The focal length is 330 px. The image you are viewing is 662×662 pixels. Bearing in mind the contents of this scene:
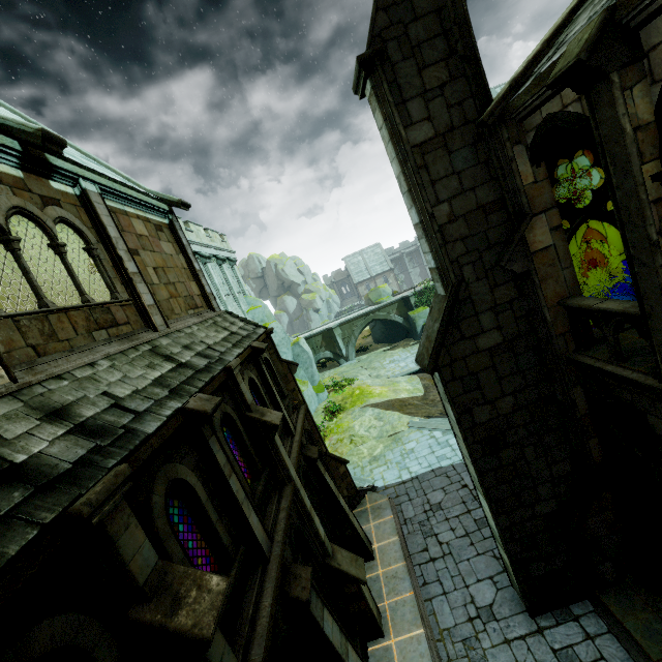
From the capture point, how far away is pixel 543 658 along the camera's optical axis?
8039 mm

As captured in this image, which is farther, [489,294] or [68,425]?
[489,294]

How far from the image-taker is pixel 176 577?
3951 millimetres

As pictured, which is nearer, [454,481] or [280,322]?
[454,481]

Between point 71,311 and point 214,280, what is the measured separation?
16.4 metres

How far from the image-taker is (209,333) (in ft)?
32.5

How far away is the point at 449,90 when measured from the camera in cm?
668

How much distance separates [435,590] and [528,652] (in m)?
2.80

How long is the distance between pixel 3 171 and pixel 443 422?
785 inches

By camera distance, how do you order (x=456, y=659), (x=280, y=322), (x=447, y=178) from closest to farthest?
(x=447, y=178)
(x=456, y=659)
(x=280, y=322)

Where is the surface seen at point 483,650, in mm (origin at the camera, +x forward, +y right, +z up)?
(8648, 3986, -8338)

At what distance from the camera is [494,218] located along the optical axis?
711 centimetres

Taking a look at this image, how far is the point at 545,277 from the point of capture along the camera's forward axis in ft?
23.6

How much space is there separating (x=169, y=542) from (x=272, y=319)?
24569 millimetres

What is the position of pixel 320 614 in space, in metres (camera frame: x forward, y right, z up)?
(6.87, -0.23, -5.89)

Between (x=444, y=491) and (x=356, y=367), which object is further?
(x=356, y=367)

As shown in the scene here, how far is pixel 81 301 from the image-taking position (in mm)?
6398

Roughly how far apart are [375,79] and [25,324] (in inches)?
303

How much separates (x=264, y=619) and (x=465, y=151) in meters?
9.35

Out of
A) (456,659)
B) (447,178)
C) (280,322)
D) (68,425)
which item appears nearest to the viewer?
(68,425)

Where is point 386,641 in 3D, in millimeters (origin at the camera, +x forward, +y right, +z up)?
(9469, 1583, -8892)

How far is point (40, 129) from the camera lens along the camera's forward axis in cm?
591

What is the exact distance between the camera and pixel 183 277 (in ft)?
36.7
